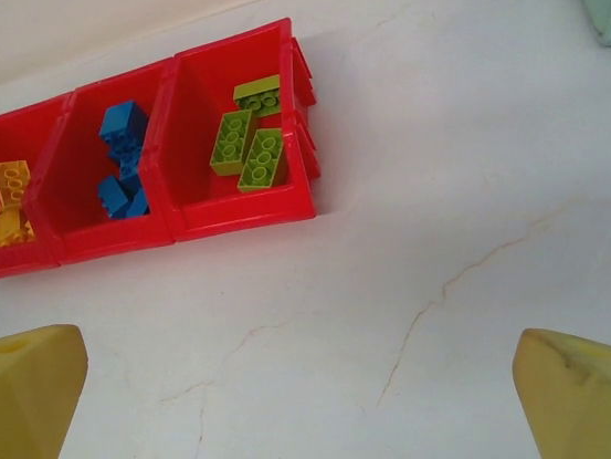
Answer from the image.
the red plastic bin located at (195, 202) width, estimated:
12.6 centimeters.
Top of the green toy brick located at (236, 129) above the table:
2.7 centimeters.
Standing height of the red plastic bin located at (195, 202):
8.0 centimeters.
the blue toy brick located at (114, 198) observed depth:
40.2 centimeters.
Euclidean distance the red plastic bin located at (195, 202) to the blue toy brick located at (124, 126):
10.5 centimeters.
